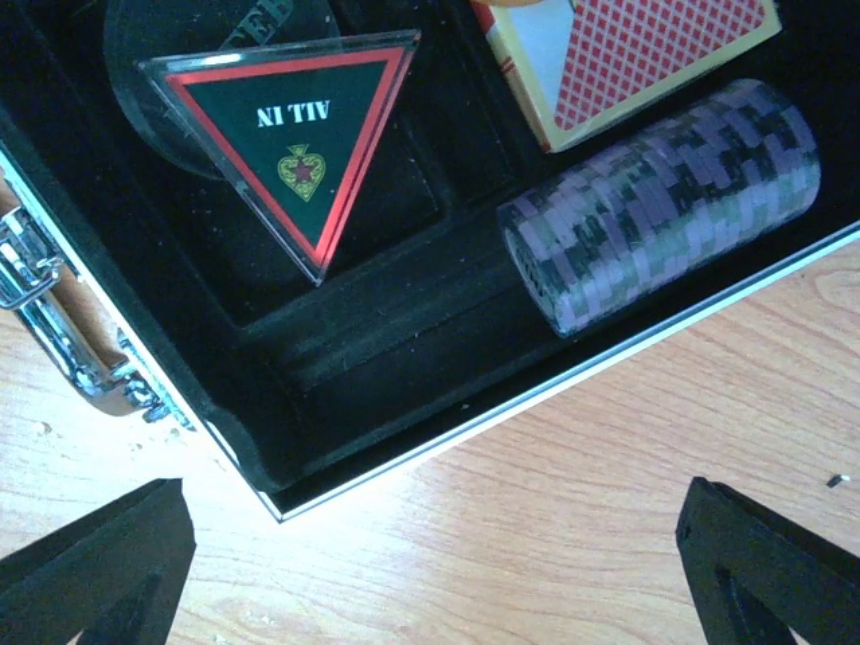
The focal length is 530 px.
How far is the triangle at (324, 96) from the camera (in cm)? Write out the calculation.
Actual span ≈ 5.8 cm
Endpoints: (227, 176), (403, 32)
Span in the image = sqrt((403 - 227)^2 + (176 - 32)^2) = 227 px
Depth = focal length * actual span / span in the image = 530 * 5.8 / 227 = 13.5 cm
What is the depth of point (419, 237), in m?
0.146
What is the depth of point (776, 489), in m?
0.200
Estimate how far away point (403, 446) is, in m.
0.151
